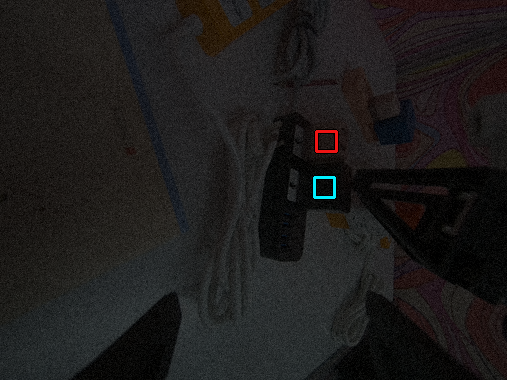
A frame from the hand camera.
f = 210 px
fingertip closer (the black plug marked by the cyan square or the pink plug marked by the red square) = The black plug
